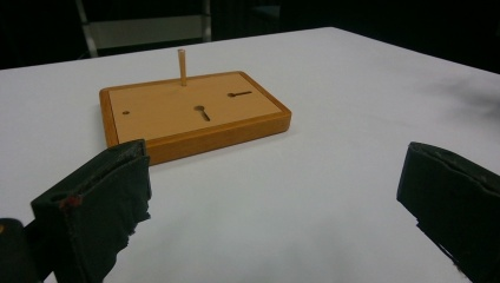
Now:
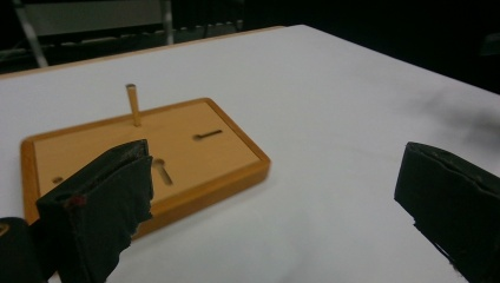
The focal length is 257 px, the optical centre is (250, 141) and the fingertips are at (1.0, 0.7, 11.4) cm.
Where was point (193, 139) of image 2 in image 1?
[228, 96]
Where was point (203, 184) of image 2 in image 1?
[234, 122]
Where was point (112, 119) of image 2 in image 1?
[165, 81]
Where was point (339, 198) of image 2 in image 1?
[351, 148]
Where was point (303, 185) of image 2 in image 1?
[320, 136]
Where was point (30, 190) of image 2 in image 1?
[107, 117]
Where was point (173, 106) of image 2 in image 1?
[213, 75]
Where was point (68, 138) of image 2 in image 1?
[133, 90]
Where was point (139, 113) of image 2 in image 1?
[186, 78]
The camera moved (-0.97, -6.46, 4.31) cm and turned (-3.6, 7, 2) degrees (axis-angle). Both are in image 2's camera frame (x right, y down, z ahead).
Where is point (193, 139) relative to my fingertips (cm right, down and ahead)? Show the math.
Same point in image 1: (228, 96)
Lens distortion: small
With the camera's turn undone = (228, 96) rotated by (3.6, -7, -2) degrees = (193, 80)
Shift in y = 80 - 139 = -59 px
Pixels from centre = 80 - 141 = -61 px
Depth = (focal length * move down - pixels from centre * move ahead) / shift = (257 * (-6.46) - (-61) * 4.31) / (-59) = (-1660.22 - (-262.91)) / (-59) = -1397.31 / (-59) = 23.7 cm
Right of the camera = (x - centre x) * depth / focal length = (193 - 250) * 23.7 / 257 = -5.3 cm
Down from the camera = (y - centre y) * depth / focal length = (139 - 141) * 23.7 / 257 = -0.2 cm
Offset = (right, down, depth) - fingertips = (-5.3, -0.2, 23.7) - (1.0, 0.7, 11.4) = (-6.3, -0.9, 12.3) cm
Is that point where the fingertips would close? no
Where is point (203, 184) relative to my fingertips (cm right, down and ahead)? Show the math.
Same point in image 1: (234, 122)
Lens distortion: small
With the camera's turn undone = (234, 122) rotated by (3.6, -7, -2) degrees = (201, 106)
Shift in y = 106 - 184 = -78 px
Pixels from centre = 106 - 141 = -35 px
Depth = (focal length * move down - pixels from centre * move ahead) / shift = (257 * (-6.46) - (-35) * 4.31) / (-78) = (-1660.22 - (-150.85)) / (-78) = -1509.37 / (-78) = 19.4 cm
Right of the camera = (x - centre x) * depth / focal length = (203 - 250) * 19.4 / 257 = -3.5 cm
Down from the camera = (y - centre y) * depth / focal length = (184 - 141) * 19.4 / 257 = 3.2 cm
Offset = (right, down, depth) - fingertips = (-3.5, 3.2, 19.4) - (1.0, 0.7, 11.4) = (-4.5, 2.5, 8.0) cm
Is that point where the fingertips would close? no
